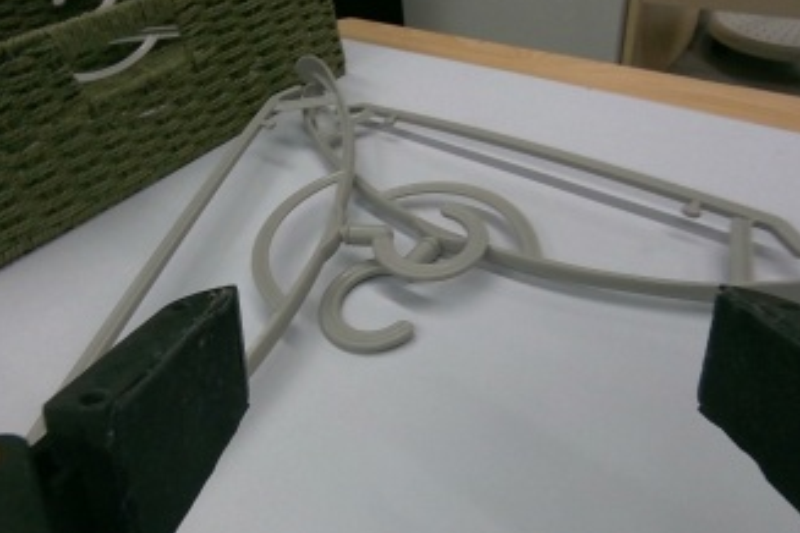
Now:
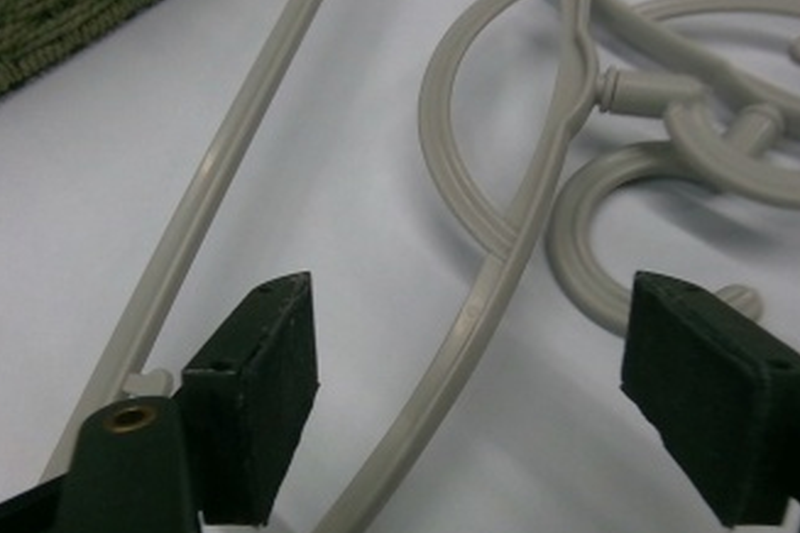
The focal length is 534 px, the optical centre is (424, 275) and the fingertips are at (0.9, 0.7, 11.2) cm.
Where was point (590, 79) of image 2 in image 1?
[337, 228]
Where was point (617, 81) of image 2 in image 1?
[349, 228]
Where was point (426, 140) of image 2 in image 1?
[255, 266]
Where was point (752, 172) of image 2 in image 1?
[408, 267]
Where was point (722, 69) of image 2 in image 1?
[413, 221]
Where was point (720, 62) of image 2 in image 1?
[412, 217]
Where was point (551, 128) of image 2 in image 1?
[315, 253]
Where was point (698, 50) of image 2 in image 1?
[404, 212]
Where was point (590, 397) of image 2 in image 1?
[331, 384]
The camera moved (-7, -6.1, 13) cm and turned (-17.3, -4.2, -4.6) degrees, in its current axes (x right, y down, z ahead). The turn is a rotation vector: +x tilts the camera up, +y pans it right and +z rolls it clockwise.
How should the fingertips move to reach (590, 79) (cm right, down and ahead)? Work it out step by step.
In image 1: (337, 228)
Lens distortion: small
Without the rotation = (337, 228) rotated by (17.3, 4.2, 4.6) degrees = (383, 51)
Parallax in x = 383 - 590 = -207 px
Pixels from centre = 383 - 424 = -41 px
Depth = (focal length * move right - pixels from centre * move ahead) / parallax = (534 * (-7) - (-41) * 13) / (-207) = (-3738 - (-533)) / (-207) = -3205 / (-207) = 15.5 cm
Right of the camera = (x - centre x) * depth / focal length = (590 - 424) * 15.5 / 534 = 4.8 cm
Down from the camera = (y - centre y) * depth / focal length = (79 - 275) * 15.5 / 534 = -5.7 cm
From the fingertips = (right, down, depth) - fingertips = (4.8, -5.7, 15.5) - (0.9, 0.7, 11.2) = (3.9, -6.4, 4.3) cm
Is that point where the fingertips would close? no
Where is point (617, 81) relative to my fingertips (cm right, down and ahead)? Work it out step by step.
In image 1: (349, 228)
Lens distortion: small
Without the rotation = (349, 228) rotated by (17.3, 4.2, 4.6) degrees = (396, 52)
Parallax in x = 396 - 617 = -221 px
Pixels from centre = 396 - 424 = -28 px
Depth = (focal length * move right - pixels from centre * move ahead) / parallax = (534 * (-7) - (-28) * 13) / (-221) = (-3738 - (-364)) / (-221) = -3374 / (-221) = 15.3 cm
Right of the camera = (x - centre x) * depth / focal length = (617 - 424) * 15.3 / 534 = 5.5 cm
Down from the camera = (y - centre y) * depth / focal length = (81 - 275) * 15.3 / 534 = -5.6 cm
From the fingertips = (right, down, depth) - fingertips = (5.5, -5.6, 15.3) - (0.9, 0.7, 11.2) = (4.6, -6.3, 4.1) cm
Is that point where the fingertips would close? no
